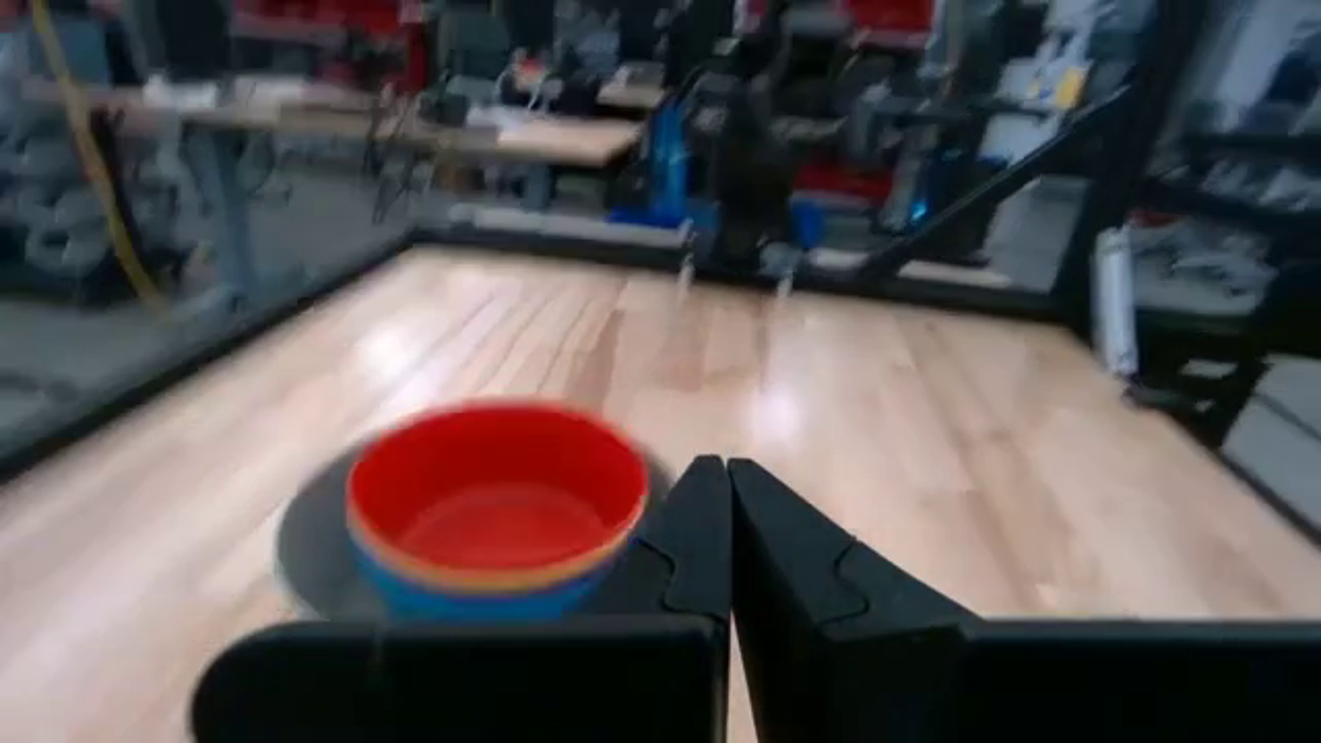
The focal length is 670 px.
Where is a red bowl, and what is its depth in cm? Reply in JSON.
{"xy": [498, 492], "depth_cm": 32.0}
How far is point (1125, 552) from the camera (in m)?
0.386
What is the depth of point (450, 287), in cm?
66.0
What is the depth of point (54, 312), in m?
2.371
